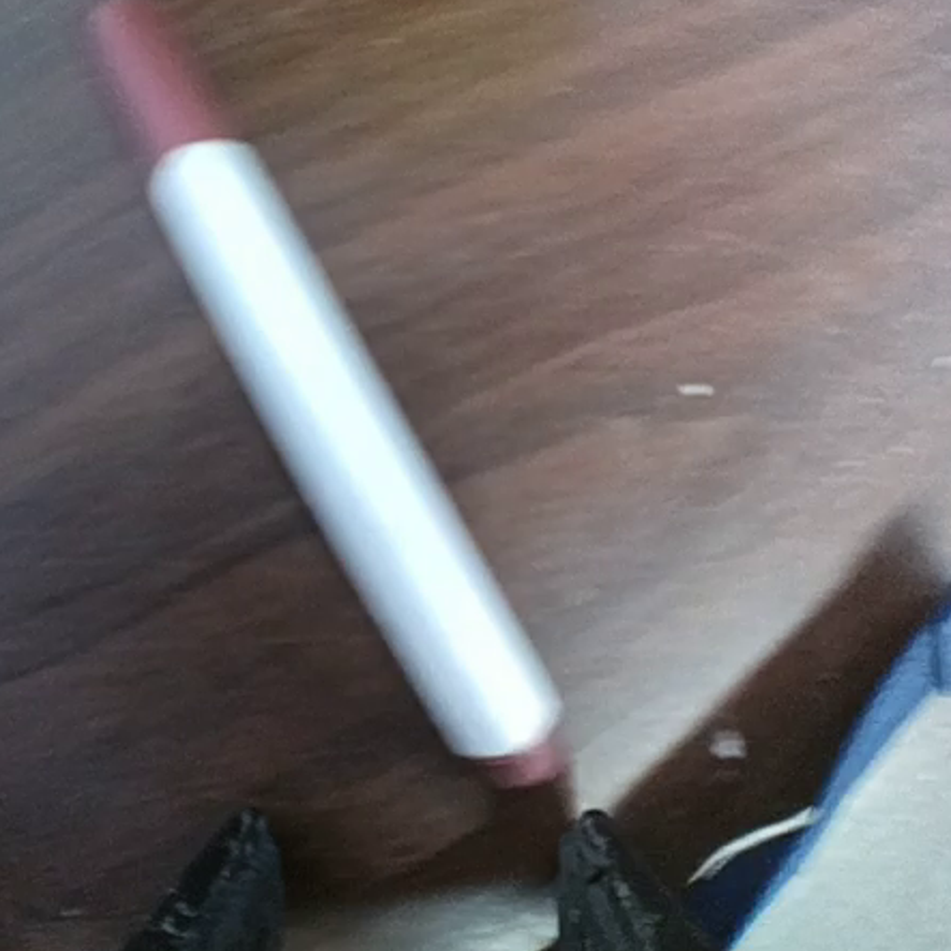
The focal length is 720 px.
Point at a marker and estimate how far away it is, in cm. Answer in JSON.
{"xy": [385, 514], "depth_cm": 9.3}
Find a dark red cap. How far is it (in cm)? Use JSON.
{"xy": [166, 97], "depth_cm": 9.4}
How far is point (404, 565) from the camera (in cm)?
9.4
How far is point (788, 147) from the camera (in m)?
0.097
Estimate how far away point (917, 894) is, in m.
0.099
